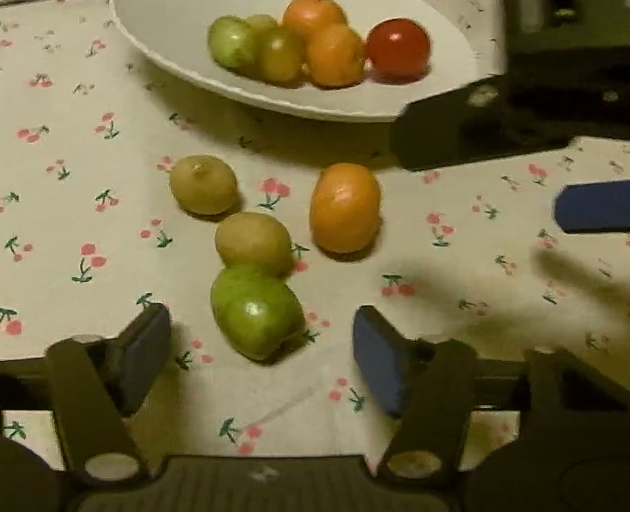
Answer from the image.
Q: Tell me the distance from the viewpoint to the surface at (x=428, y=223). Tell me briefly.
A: Roughly 0.23m.
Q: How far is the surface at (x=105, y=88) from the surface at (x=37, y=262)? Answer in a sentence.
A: I get 0.11m.
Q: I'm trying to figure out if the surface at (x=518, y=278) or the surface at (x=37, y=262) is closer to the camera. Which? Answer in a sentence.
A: The nearer one is the surface at (x=37, y=262).
